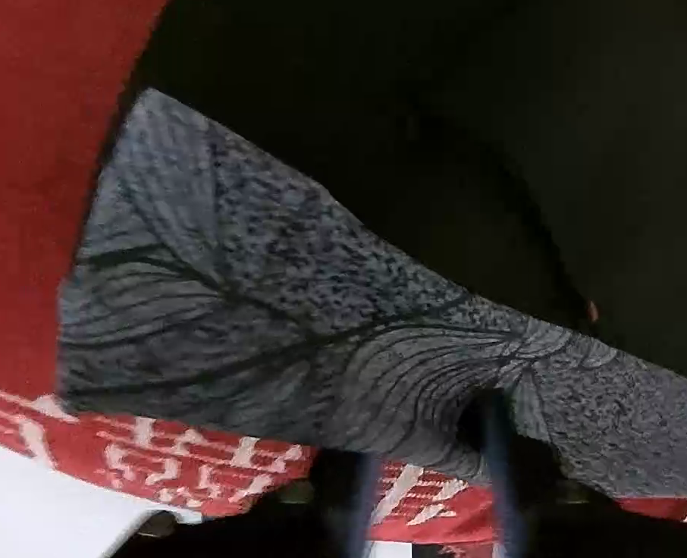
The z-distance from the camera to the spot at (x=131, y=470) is 13.4 cm.
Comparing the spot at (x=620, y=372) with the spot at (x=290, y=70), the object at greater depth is the spot at (x=620, y=372).
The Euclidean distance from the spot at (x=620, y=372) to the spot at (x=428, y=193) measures 10.1 cm.
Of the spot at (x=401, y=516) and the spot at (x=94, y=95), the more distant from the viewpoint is the spot at (x=401, y=516).
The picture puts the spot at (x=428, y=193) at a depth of 12.3 cm.
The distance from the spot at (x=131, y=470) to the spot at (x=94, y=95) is 11.3 cm.
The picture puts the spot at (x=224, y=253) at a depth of 11.7 cm.
